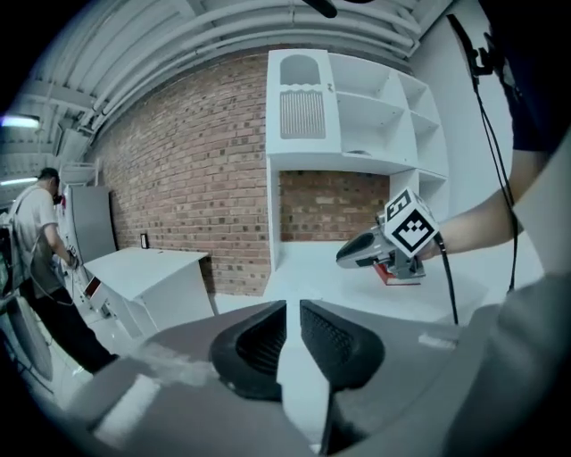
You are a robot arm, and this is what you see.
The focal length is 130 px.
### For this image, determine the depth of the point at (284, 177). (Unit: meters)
approx. 0.793m

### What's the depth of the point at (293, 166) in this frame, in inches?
approx. 26.1in

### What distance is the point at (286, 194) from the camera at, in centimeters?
approx. 81.4cm

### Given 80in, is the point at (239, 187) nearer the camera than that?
yes

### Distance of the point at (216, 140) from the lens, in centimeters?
approx. 75.4cm

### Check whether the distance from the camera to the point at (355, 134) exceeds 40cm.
yes

